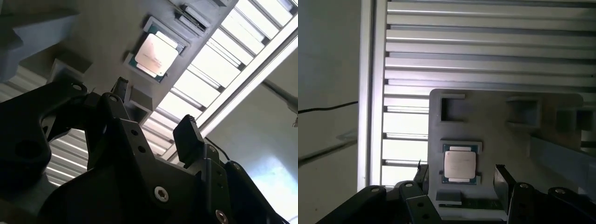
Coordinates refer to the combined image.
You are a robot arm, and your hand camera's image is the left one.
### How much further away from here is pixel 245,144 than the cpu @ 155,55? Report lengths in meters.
About 1.221m.

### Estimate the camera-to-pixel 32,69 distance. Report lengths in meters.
About 0.247m.

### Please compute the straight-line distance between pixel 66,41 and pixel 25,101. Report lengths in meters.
About 0.173m.

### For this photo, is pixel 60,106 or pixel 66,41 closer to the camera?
Pixel 60,106.

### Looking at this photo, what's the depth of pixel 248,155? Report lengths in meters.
About 1.503m.

